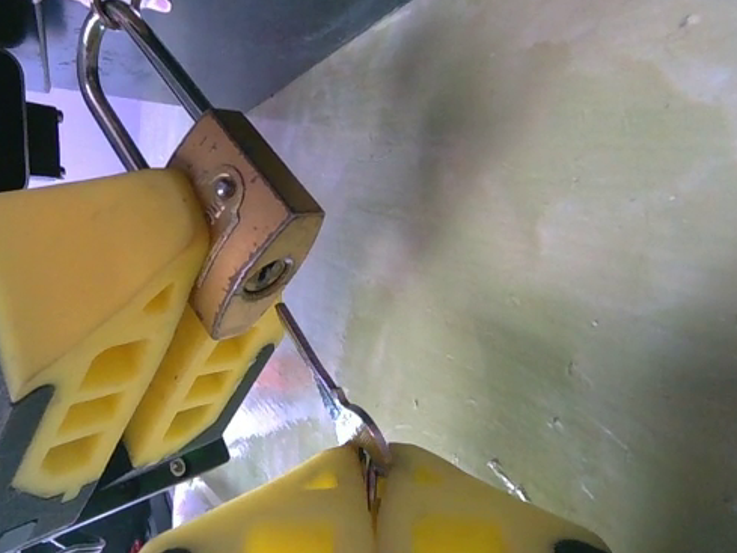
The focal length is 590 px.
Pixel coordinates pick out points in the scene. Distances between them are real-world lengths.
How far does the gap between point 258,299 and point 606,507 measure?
0.060 metres

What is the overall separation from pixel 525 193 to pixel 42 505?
0.333 feet

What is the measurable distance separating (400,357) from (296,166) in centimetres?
8.3

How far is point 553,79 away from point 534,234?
2.3 cm

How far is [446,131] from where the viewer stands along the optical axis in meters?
0.109

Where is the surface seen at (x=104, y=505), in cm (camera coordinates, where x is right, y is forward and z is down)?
(-6.1, 13.6, 5.3)

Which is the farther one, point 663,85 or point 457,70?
point 457,70

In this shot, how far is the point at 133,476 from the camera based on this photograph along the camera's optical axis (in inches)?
5.42

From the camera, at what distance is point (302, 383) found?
17.0 centimetres

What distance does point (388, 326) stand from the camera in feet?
0.417

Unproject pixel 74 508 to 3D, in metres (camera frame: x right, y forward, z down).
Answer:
(-0.058, 0.117, 0.046)

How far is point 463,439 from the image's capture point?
0.103 m

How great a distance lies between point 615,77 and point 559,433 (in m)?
0.049

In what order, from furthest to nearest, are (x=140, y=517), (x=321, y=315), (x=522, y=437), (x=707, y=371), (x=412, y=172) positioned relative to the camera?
(x=140, y=517) > (x=321, y=315) > (x=412, y=172) > (x=522, y=437) > (x=707, y=371)

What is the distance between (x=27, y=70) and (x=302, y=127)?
0.078m

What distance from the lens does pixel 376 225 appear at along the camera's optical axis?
13.3cm

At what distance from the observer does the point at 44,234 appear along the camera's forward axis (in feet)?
0.291

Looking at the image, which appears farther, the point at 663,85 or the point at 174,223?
the point at 174,223

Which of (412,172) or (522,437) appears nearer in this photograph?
(522,437)

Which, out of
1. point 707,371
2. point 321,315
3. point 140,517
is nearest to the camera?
point 707,371

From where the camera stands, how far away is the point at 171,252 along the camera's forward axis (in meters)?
0.090

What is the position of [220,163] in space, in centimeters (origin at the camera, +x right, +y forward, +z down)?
(-2.3, 9.2, -1.8)

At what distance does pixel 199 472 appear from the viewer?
162 mm
